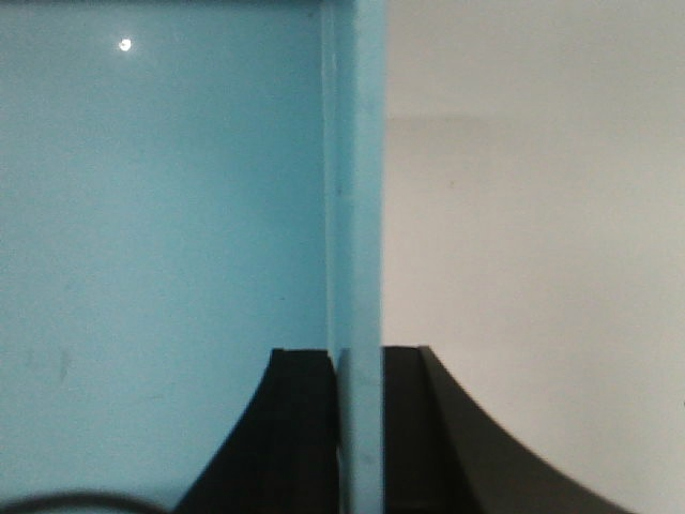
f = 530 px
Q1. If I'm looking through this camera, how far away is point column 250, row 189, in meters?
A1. 0.200 meters

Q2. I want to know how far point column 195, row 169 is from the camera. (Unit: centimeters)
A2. 20.1 centimeters

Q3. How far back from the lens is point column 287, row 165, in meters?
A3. 0.197 meters

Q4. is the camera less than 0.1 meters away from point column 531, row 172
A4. no

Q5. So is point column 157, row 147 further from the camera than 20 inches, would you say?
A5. no

